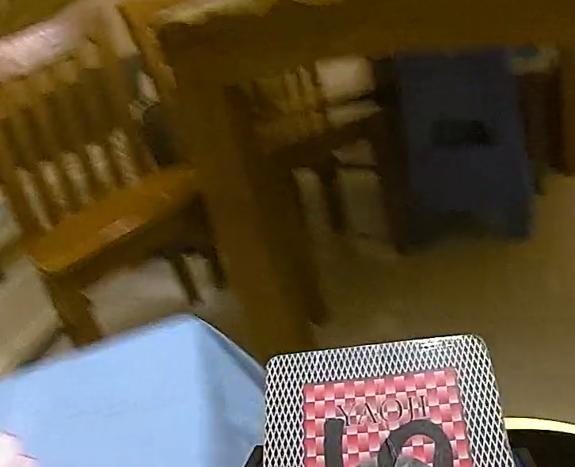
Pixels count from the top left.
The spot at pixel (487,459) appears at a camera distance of 89 mm.
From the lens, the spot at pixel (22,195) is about 1080 mm away.
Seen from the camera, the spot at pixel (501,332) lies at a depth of 1007 mm.
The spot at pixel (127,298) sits 1647 mm from the camera.
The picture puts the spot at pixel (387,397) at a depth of 106 mm.
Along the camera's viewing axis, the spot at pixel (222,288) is 1508 mm out.
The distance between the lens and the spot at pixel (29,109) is 1092 mm.
